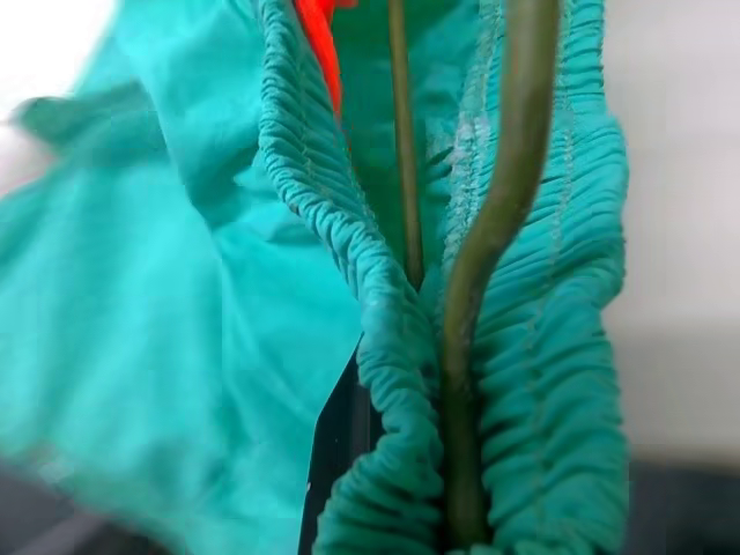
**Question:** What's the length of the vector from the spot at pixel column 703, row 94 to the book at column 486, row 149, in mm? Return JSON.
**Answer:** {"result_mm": null}

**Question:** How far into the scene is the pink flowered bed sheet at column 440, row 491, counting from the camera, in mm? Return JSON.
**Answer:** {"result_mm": null}

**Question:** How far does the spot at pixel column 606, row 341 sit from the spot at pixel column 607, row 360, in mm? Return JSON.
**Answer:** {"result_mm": 3}

